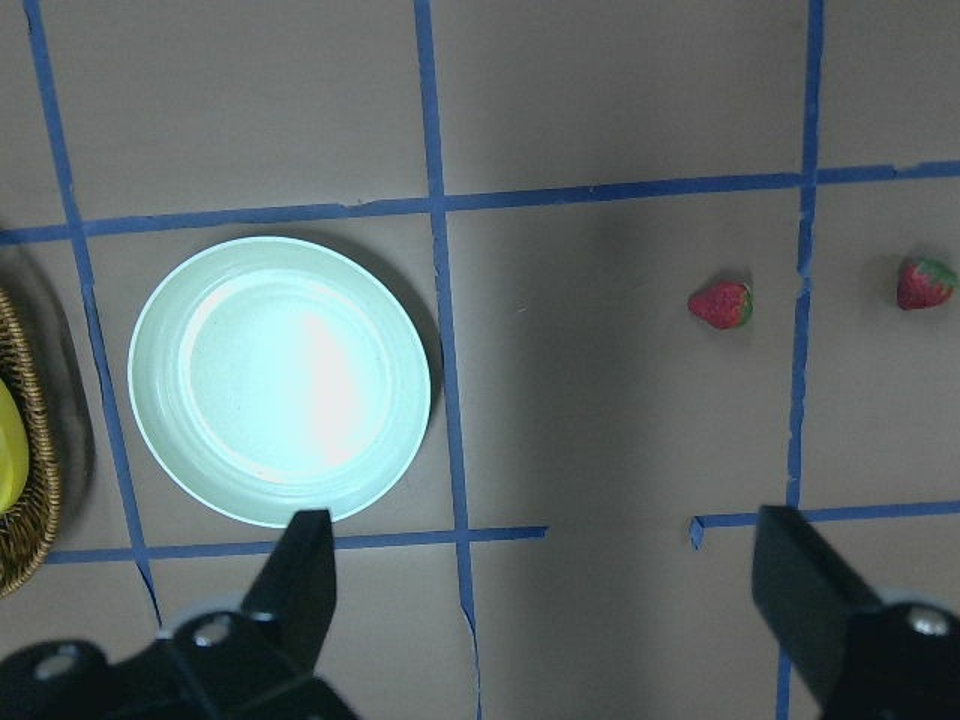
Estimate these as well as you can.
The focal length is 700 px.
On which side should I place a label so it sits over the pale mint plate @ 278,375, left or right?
left

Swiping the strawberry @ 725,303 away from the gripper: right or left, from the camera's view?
right

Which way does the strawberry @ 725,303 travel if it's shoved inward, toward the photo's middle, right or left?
left

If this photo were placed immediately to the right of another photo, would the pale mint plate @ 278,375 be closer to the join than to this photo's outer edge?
yes

